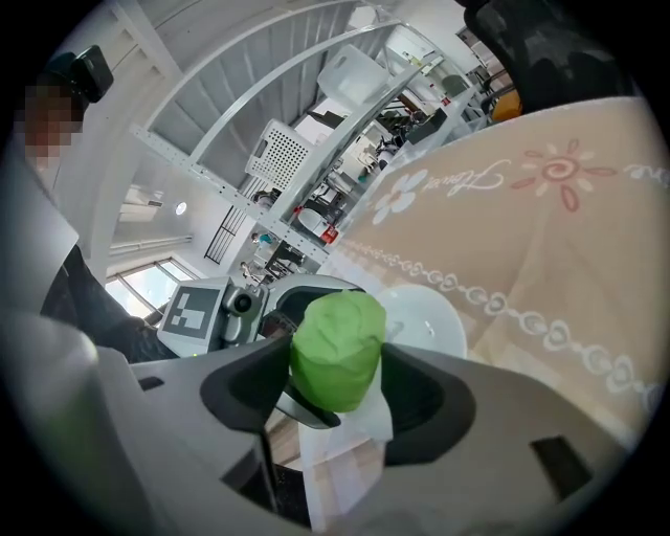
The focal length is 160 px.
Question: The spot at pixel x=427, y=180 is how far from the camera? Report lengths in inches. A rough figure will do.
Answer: Somewhere near 11in.

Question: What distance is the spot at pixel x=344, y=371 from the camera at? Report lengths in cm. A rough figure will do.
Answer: Roughly 8cm from the viewpoint.

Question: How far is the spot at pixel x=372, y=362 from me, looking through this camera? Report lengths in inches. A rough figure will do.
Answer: The depth is 3in.

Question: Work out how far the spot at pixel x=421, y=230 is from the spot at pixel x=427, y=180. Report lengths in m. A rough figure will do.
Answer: About 0.14m, straight-line.

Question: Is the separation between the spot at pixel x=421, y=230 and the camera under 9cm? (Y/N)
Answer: N

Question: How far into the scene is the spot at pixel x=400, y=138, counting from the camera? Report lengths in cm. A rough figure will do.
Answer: Roughly 152cm.

